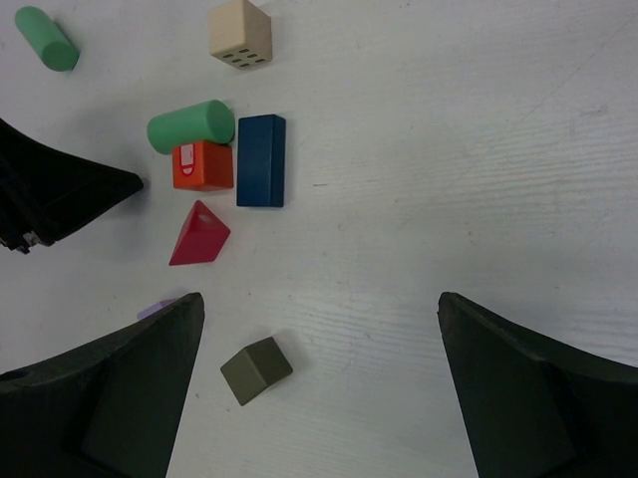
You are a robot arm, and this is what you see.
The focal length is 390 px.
<question>Which direction, left or right as seen in the image, should the green roller near (54, 49) be nudged to get it farther from the tan cube near (240, 32)?
A. right
B. left</question>
<answer>B</answer>
<question>Moving rightward in the image from the green roller near (54, 49), is the gripper heading toward or away from the tan cube near (240, 32)?
A. away from
B. toward</question>
<answer>B</answer>
<question>If the olive cube near (260, 363) were moved to the opposite side of the gripper, would it then be to the left of the gripper from the camera's view?
A. yes
B. no</question>
<answer>B</answer>
